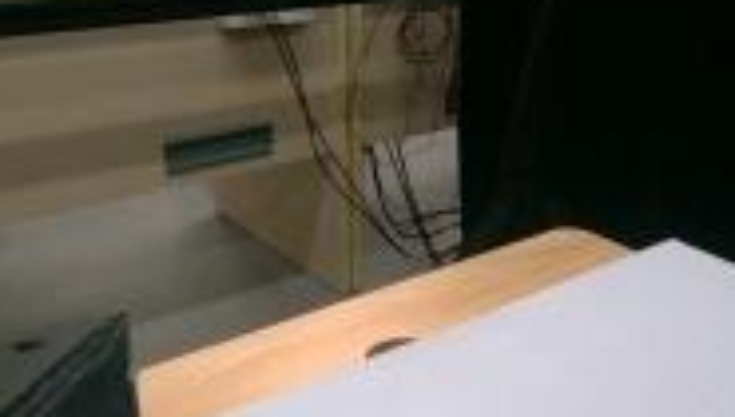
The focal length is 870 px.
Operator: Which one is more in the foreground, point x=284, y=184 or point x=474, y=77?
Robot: point x=474, y=77
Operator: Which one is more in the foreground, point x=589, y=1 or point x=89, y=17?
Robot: point x=89, y=17
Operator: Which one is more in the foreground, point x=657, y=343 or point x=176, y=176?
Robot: point x=657, y=343
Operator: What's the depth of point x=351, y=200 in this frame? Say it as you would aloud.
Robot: one hundred eighty-four centimetres
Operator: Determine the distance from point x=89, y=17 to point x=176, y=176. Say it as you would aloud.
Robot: fifty-five centimetres
